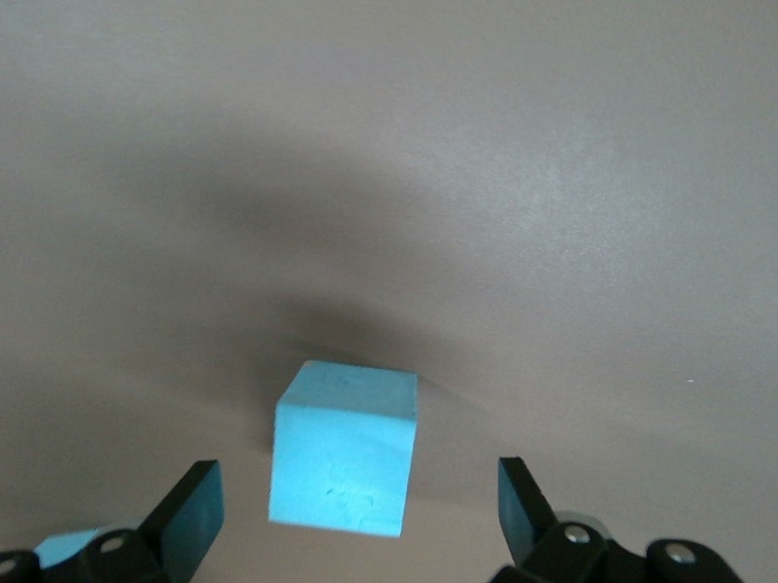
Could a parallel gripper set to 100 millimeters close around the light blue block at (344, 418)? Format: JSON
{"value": true}
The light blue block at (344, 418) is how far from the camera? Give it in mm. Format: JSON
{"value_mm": 202}
